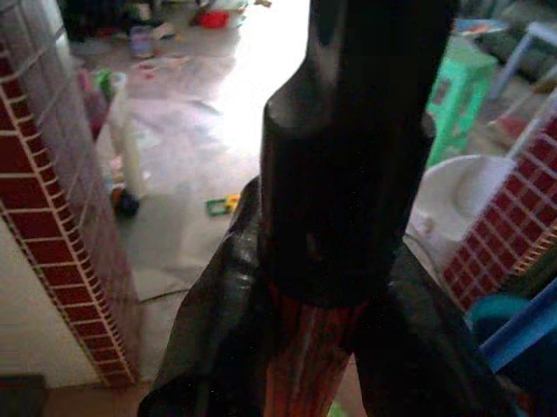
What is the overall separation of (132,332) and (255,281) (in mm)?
775

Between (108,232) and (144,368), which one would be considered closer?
(108,232)

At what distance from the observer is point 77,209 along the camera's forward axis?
1.470ft

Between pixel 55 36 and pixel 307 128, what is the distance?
473 mm

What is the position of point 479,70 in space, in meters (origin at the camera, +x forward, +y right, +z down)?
(1.276, 0.717, -0.491)

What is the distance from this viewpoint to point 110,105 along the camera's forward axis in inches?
31.92

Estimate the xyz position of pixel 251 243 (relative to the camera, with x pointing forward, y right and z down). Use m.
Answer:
(0.072, -0.006, 0.008)

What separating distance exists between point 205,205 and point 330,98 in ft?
3.685

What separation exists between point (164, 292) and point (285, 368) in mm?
906

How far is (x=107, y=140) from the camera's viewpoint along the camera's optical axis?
0.747m

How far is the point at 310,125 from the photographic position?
0.221 feet

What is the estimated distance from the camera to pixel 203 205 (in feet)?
3.798

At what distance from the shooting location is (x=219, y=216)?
1.130 metres

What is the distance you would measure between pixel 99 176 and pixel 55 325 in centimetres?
25.1

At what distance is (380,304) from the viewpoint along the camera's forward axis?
0.065 metres

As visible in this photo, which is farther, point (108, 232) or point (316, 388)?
point (108, 232)

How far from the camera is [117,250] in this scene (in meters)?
0.643

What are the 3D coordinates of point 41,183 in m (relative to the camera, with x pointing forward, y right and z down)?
(0.379, -0.256, -0.024)

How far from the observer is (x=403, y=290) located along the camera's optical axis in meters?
0.064

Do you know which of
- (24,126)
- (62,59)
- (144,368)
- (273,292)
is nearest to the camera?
(273,292)

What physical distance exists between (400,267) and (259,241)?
2.9 cm

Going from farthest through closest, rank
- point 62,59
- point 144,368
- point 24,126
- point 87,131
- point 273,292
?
point 144,368 > point 87,131 > point 62,59 > point 24,126 > point 273,292

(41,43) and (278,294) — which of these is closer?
(278,294)
